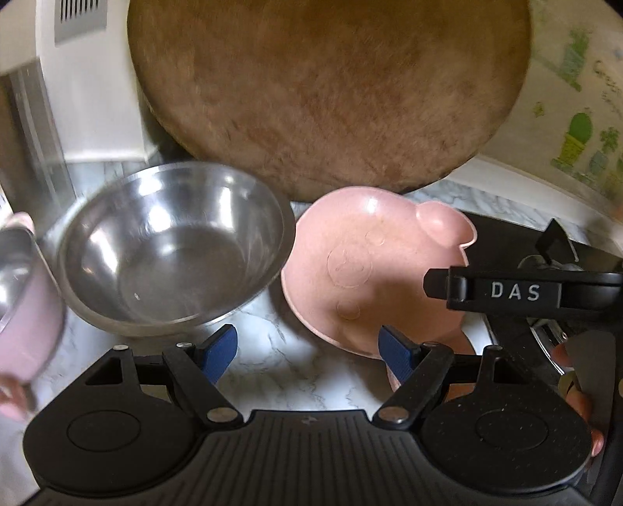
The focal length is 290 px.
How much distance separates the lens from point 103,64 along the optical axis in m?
0.18

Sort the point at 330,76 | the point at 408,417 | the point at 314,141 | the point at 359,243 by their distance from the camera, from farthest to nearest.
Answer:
the point at 359,243, the point at 314,141, the point at 330,76, the point at 408,417

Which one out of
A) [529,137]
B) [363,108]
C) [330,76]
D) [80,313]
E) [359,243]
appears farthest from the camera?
[529,137]

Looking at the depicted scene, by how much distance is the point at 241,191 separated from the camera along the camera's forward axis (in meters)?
0.25

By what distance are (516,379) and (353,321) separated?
0.17 m

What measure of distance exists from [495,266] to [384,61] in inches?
10.70

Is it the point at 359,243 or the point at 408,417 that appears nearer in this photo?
the point at 408,417

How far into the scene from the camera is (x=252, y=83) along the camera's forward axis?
8.11 inches

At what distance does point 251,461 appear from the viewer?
4.5 centimetres

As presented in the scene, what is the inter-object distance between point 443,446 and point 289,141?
0.26 meters

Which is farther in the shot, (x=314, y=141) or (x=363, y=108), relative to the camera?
(x=314, y=141)

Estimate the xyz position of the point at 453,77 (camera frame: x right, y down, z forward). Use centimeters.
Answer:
(12.8, -16.1, 19.8)

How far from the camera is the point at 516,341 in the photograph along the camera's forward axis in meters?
0.23

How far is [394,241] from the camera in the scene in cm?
28.3

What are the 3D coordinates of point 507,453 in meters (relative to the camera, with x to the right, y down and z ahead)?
(0.041, 0.040, 0.039)

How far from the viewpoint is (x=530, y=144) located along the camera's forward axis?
0.35 meters

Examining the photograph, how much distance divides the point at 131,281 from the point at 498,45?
1.284 ft

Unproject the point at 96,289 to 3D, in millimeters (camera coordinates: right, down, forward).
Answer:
(-168, 24, 186)

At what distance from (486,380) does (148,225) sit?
277 mm

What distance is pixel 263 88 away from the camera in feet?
0.69

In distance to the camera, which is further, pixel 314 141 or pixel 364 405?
pixel 314 141

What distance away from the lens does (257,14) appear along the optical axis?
15.9cm

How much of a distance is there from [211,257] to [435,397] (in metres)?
0.22
